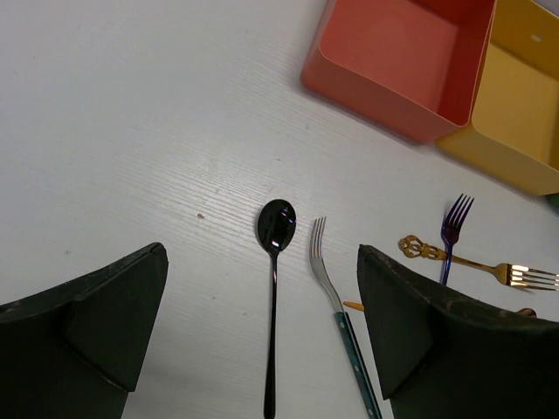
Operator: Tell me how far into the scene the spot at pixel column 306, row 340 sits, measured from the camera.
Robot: 0.343 m.
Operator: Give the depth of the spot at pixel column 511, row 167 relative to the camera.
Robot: 0.408 m.
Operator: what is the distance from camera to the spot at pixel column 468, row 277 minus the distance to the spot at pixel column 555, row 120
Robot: -0.079 m.
